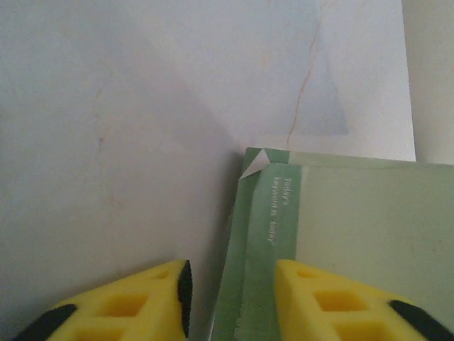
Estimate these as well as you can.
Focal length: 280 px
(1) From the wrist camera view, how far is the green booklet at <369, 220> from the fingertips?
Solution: 4.9 cm
